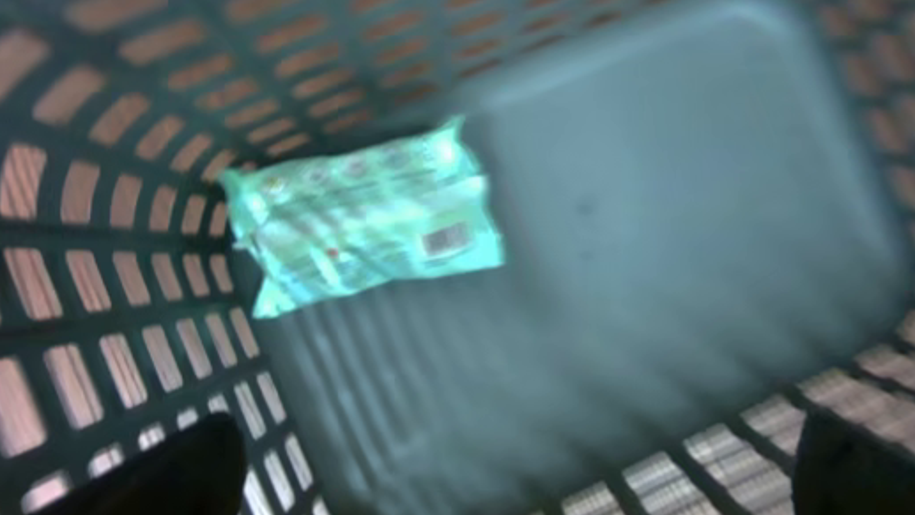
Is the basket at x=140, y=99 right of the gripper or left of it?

left

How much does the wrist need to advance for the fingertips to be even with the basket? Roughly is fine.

approximately 0.13 meters

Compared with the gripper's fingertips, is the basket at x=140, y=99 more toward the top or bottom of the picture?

top

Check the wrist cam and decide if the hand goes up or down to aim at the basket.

up

